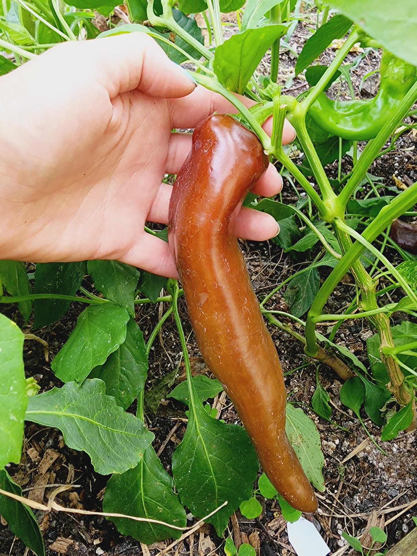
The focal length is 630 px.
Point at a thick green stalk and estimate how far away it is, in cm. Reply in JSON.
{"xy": [331, 69], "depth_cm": 27.7}
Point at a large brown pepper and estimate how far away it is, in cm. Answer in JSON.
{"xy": [232, 292], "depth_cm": 30.3}
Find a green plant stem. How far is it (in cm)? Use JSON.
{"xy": [183, 347], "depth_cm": 38.9}
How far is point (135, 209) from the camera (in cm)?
37.4
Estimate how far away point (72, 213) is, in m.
0.35
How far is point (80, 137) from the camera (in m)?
0.31
